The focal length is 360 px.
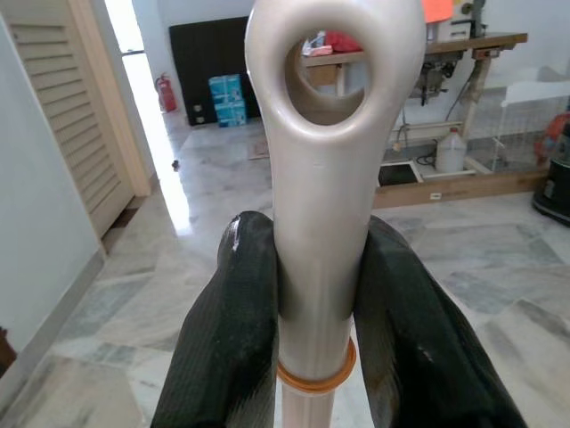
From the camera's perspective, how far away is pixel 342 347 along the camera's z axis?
100 millimetres

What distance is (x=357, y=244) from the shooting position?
3.06 inches

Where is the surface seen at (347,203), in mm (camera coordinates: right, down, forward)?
(11, -2, 70)

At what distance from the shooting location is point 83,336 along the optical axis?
1.168m

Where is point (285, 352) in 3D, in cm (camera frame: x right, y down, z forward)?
(-0.1, 3.9, 10.0)

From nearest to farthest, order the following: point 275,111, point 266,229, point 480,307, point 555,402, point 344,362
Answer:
1. point 275,111
2. point 266,229
3. point 344,362
4. point 555,402
5. point 480,307

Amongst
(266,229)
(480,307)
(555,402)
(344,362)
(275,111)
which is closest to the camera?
(275,111)

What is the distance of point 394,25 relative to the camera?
58 millimetres

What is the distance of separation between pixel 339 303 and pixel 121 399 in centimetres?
108.2

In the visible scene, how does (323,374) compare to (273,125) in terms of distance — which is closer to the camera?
(273,125)

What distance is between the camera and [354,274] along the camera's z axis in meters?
0.083

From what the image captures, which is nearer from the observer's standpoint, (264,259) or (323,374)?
(264,259)

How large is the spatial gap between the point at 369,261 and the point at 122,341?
4.081ft

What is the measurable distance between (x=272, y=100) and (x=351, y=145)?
0.016 metres

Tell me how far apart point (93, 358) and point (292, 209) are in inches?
49.08

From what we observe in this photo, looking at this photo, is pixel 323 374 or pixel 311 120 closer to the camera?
pixel 311 120

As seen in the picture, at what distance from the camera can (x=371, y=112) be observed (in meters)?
0.064

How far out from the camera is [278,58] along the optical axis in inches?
2.39

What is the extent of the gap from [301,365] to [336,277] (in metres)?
0.036

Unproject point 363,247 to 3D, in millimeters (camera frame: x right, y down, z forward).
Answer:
(18, 8, 85)

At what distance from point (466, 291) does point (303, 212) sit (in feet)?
4.148

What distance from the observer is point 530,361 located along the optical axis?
0.929m

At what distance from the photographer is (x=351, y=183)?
0.068m
